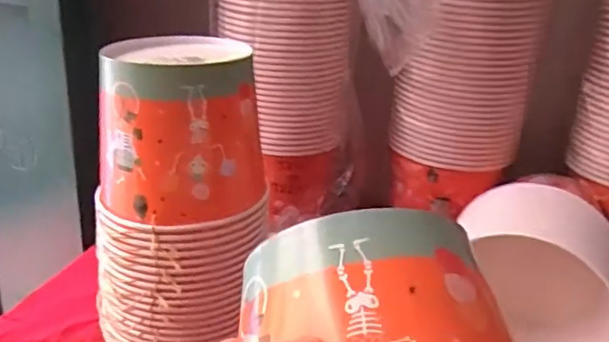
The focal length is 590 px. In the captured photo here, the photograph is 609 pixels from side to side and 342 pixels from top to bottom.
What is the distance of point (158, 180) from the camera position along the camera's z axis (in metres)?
0.474

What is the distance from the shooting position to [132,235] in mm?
493

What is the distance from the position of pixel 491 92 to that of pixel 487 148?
6.5cm

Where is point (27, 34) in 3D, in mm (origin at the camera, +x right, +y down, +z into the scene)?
(-332, -164, 690)

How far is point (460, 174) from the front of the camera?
72.0cm

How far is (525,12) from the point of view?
0.650 meters

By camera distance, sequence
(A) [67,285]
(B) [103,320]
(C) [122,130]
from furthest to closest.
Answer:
1. (A) [67,285]
2. (B) [103,320]
3. (C) [122,130]

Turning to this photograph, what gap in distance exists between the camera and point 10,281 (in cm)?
86.9

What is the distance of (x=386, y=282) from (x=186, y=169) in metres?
0.258

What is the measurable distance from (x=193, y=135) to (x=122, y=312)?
0.620 feet

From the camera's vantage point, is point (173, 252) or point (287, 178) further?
point (287, 178)

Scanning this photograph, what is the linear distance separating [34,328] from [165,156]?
26.2cm

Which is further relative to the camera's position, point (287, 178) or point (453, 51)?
point (287, 178)

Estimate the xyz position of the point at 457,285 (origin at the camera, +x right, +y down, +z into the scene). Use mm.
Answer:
(70, 53, 276)

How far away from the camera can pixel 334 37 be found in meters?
0.699

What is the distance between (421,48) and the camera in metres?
0.691

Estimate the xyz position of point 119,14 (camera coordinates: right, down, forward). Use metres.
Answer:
(-0.230, -0.195, 0.725)

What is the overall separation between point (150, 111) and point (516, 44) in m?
0.416

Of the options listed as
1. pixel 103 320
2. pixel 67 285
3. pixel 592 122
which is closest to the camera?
pixel 103 320

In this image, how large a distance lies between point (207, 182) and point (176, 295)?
101 mm

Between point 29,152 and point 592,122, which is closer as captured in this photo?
point 592,122

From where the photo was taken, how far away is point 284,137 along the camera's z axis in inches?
28.81

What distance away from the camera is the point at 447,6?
2.164 feet
